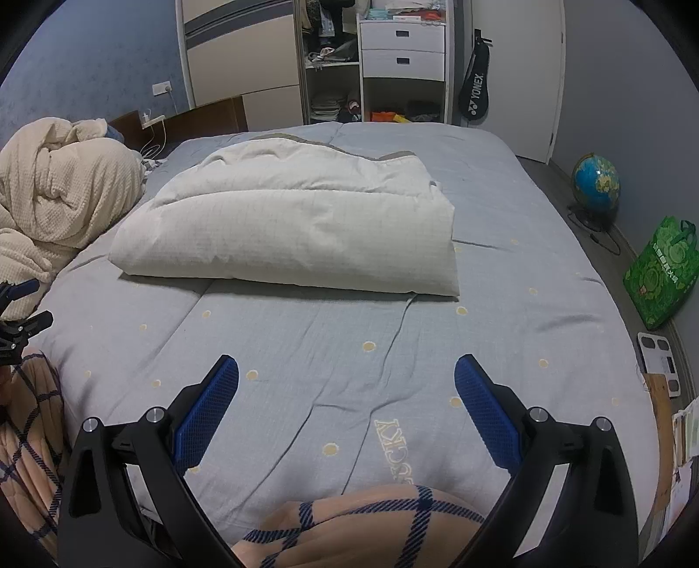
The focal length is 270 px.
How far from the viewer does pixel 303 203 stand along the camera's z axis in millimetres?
278

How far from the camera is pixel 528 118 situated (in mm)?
1359

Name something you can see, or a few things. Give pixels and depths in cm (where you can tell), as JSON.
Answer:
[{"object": "scale", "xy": [660, 363]}, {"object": "bed", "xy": [350, 350], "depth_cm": 26.5}, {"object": "green bag", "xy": [660, 271]}, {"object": "globe", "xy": [596, 186]}]

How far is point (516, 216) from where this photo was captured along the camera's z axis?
1.380ft

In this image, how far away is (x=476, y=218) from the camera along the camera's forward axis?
0.412 metres

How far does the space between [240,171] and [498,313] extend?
0.361 meters

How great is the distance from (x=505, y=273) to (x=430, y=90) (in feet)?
5.866

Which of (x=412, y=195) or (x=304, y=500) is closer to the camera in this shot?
(x=304, y=500)

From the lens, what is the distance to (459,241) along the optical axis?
37.3 centimetres

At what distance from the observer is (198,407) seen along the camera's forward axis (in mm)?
73

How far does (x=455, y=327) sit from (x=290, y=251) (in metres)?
0.197

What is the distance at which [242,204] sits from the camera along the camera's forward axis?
280 mm

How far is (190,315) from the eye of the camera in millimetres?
301

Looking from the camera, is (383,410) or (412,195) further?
(412,195)

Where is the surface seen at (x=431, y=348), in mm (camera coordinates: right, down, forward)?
(84, 62, 261)

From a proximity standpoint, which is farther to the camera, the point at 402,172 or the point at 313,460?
the point at 402,172

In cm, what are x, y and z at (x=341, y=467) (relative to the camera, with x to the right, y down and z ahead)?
(-0.6, 14.8, 18.6)

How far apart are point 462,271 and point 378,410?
0.208m
